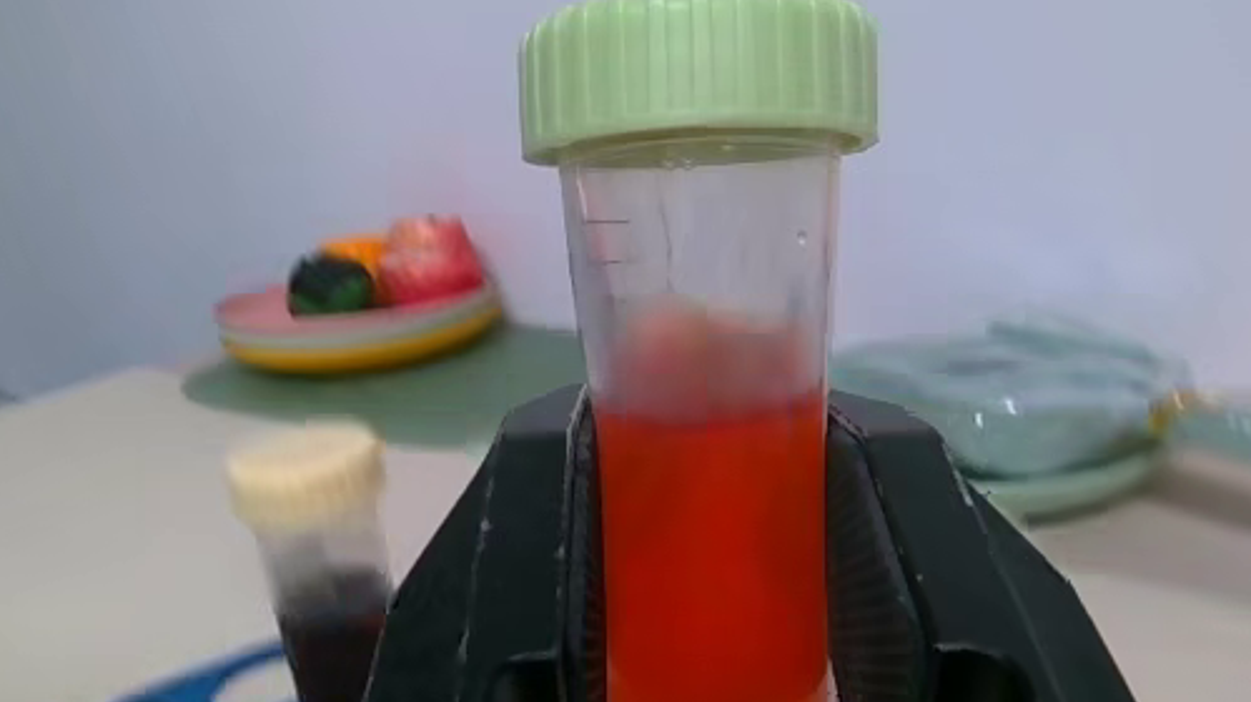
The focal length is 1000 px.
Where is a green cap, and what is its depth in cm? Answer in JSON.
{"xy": [680, 56], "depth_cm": 7.2}
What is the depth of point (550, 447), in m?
0.087
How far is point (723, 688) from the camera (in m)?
0.093
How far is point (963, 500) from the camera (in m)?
0.077
